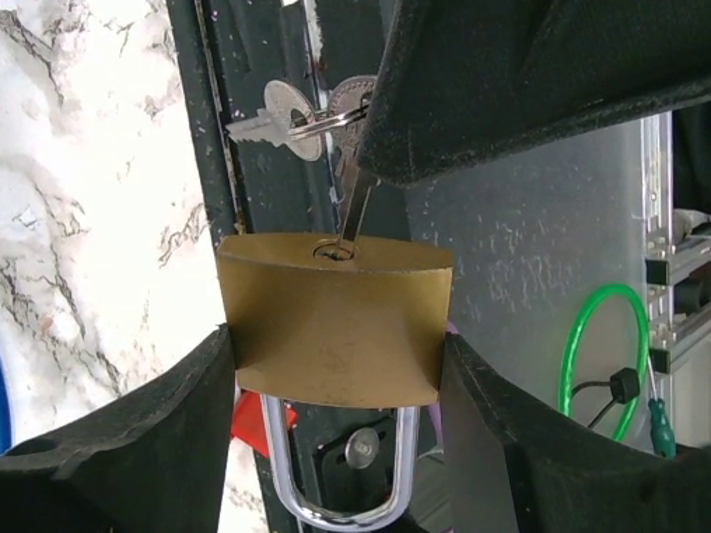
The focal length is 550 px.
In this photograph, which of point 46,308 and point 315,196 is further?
point 315,196

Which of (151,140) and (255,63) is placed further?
(255,63)

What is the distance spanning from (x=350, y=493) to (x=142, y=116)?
28.1cm

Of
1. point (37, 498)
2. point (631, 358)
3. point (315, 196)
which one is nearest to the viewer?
point (37, 498)

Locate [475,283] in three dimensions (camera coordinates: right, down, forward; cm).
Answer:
(10.0, 1.4, 45.7)

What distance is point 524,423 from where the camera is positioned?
3.34 inches

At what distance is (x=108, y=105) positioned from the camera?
273 millimetres

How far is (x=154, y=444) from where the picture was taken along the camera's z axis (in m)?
0.082

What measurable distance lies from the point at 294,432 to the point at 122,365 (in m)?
0.124

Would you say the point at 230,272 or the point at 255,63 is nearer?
the point at 230,272

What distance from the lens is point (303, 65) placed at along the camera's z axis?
1.117ft

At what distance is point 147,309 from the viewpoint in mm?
292

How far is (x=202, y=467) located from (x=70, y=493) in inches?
1.90

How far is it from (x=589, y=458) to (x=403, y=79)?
0.066 m

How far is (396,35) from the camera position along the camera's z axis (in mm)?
91

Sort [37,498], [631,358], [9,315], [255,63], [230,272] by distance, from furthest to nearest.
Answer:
[631,358] → [255,63] → [9,315] → [230,272] → [37,498]

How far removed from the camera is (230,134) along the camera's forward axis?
0.314m

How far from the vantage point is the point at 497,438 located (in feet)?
0.267

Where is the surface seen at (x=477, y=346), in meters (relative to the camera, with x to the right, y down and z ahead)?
(0.105, 0.068, 0.466)

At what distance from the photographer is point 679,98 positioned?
7.7 centimetres

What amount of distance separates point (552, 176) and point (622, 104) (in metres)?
0.466

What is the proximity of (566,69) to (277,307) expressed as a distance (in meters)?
0.081

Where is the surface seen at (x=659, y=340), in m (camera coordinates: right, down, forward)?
(0.386, 0.094, 0.681)
